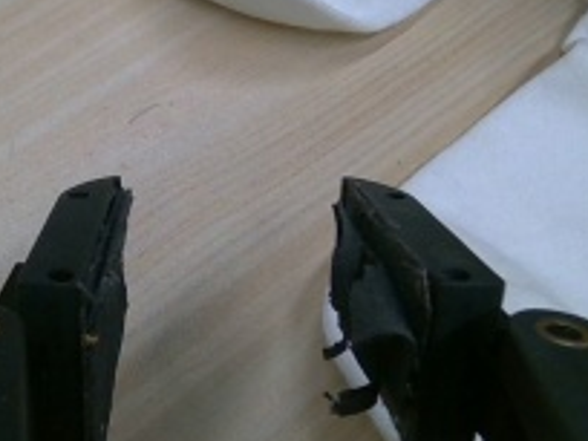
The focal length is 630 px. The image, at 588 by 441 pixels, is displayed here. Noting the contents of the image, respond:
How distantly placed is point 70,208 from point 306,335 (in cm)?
6.5

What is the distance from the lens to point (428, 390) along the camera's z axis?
0.258 feet

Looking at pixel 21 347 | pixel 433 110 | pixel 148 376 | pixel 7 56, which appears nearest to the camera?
pixel 21 347

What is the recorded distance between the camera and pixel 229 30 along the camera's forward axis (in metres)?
0.16

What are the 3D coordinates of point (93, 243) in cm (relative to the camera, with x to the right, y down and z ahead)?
(-2.5, 0.3, 7.6)

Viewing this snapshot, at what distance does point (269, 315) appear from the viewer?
13.2 centimetres

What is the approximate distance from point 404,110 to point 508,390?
103mm

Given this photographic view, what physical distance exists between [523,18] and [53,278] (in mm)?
167

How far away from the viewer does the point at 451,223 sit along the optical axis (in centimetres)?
15.2

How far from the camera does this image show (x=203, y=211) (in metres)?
0.14

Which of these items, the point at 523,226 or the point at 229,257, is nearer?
the point at 229,257

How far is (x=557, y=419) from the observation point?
6.3 cm

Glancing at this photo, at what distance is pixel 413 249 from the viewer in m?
0.08

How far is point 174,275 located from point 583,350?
7.9cm

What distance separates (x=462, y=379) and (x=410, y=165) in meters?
0.09

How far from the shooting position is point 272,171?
14.7cm

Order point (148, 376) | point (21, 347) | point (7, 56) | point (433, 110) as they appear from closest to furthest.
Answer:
point (21, 347), point (148, 376), point (7, 56), point (433, 110)

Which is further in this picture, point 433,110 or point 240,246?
point 433,110

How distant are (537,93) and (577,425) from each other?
126mm

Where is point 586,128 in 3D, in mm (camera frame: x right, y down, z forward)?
(73, -24, 175)

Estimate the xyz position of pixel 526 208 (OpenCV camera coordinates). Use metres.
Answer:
(0.054, -0.003, 0.161)

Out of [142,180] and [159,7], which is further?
[159,7]

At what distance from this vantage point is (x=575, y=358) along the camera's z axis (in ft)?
0.24
